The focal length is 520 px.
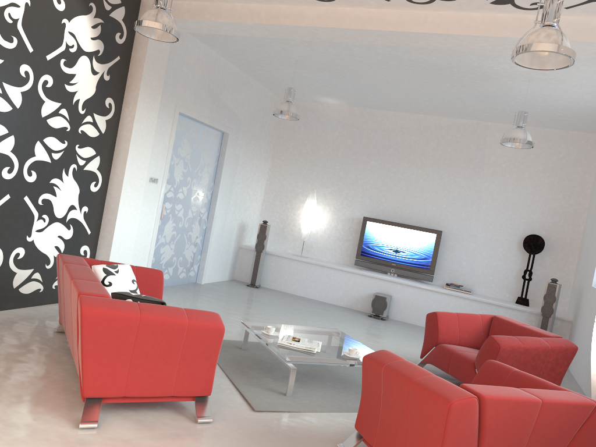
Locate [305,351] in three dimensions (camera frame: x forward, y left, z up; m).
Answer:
(4.40, -0.06, -1.09)

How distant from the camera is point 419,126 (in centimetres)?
901

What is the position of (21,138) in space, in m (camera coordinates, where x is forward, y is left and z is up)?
(4.78, 2.56, 0.78)

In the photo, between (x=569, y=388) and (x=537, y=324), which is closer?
(x=569, y=388)

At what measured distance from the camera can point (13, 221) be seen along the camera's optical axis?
4.87 m

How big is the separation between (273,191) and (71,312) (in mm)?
6592

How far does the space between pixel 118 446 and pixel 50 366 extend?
4.12ft

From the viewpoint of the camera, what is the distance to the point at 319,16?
5.14 meters

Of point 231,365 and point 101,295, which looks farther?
point 231,365

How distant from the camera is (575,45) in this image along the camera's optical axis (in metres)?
4.43

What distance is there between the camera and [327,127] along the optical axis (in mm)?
9594

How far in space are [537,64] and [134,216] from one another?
458 cm

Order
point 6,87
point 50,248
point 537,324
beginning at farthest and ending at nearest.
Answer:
point 537,324 → point 50,248 → point 6,87

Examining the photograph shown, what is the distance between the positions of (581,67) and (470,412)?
4435mm

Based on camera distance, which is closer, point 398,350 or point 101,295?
point 101,295

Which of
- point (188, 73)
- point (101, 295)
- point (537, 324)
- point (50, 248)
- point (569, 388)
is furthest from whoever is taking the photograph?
point (537, 324)

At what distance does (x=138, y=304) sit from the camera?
3.22m

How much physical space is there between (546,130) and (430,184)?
2.00m

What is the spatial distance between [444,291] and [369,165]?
2.64 metres

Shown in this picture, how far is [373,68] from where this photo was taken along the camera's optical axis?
6.87 metres

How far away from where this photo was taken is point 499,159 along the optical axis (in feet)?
28.0

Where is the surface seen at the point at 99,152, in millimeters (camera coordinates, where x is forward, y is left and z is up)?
(5727, 2205, 791)

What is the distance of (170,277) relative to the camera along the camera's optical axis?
25.2ft
